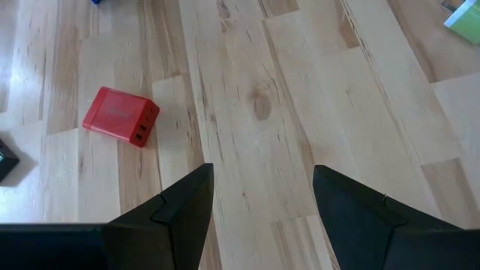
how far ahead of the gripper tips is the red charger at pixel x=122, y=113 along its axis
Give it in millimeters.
around 125 mm
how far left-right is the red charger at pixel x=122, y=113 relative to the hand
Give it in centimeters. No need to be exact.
left by 12 cm
